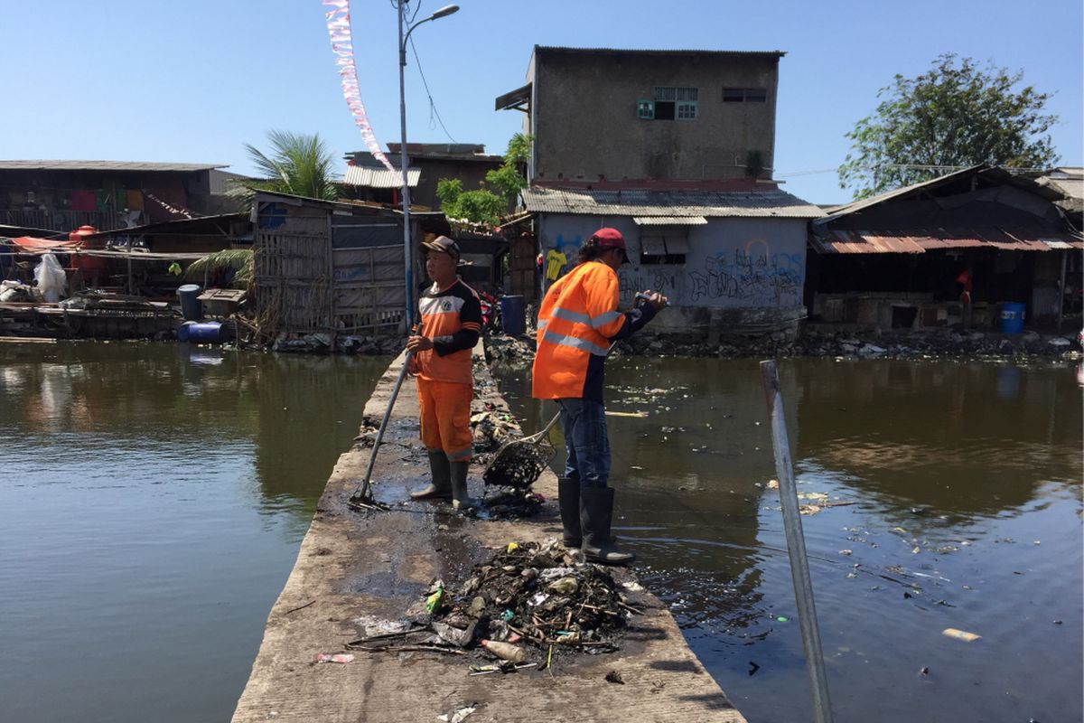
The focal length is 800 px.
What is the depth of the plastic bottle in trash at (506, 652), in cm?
300.2
